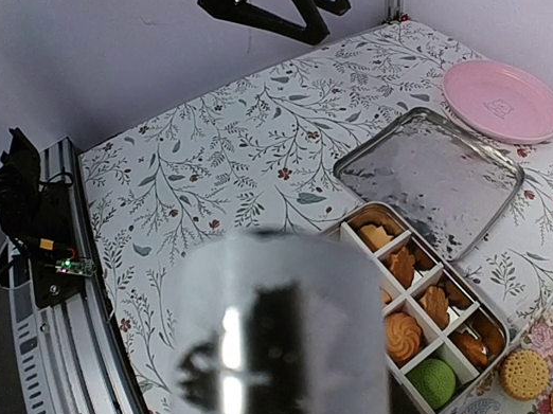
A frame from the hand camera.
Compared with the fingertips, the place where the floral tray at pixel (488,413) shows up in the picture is lower.
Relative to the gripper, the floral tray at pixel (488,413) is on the right.
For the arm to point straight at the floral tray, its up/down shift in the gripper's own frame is 189 mm down.
